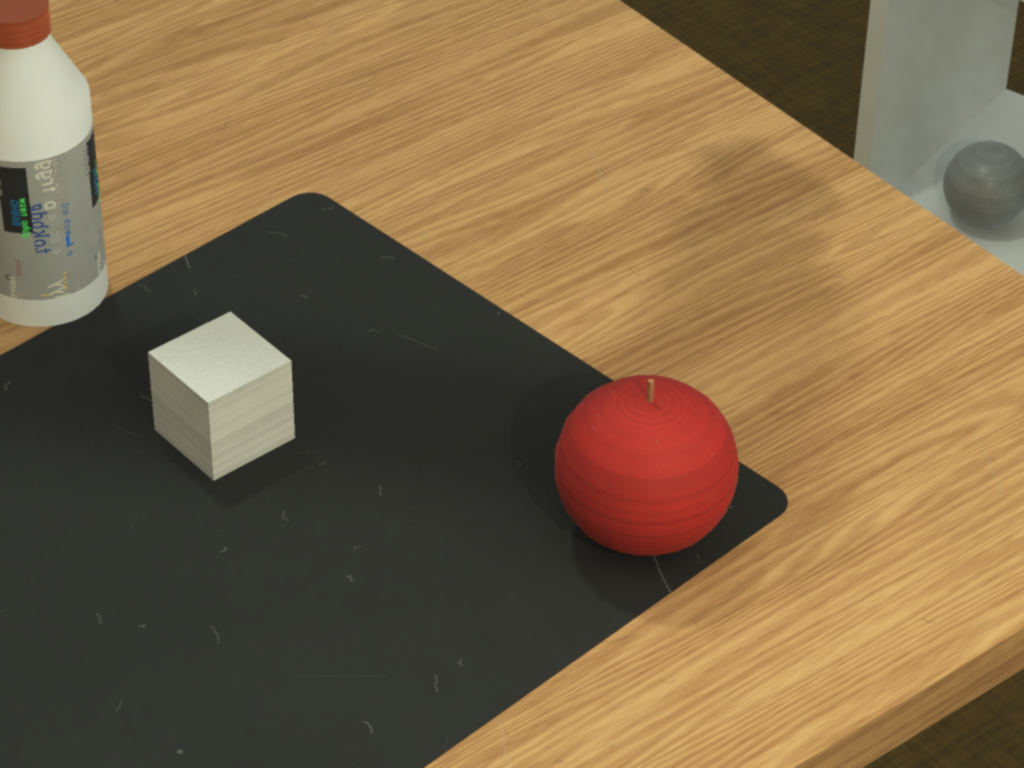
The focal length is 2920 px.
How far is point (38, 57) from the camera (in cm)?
122.2
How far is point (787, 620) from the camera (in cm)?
115.8
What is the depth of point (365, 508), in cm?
120.4
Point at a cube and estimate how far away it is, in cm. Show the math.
Pixel: (222, 395)
Endpoints: (191, 331), (254, 458)
Size in pixels = √((254 - 191)² + (458 - 331)²) = 142 px
Actual size ≈ 5.9 cm
Distance from the camera = focal length · actual size / size in pixels = 2920 · 5.9 / 142 = 121.3 cm
